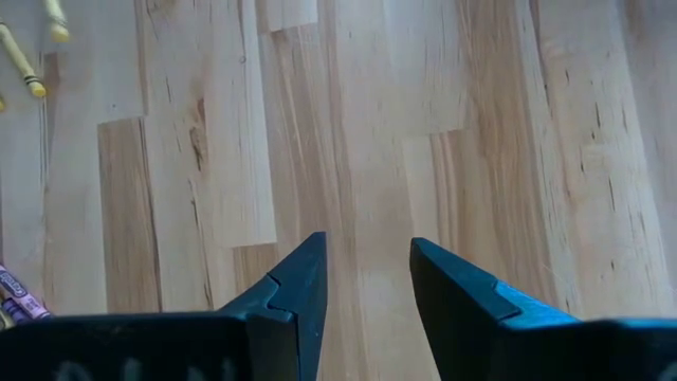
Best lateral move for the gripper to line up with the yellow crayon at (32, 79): left.
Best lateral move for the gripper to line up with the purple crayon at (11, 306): left.
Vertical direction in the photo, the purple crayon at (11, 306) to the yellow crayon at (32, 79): up.
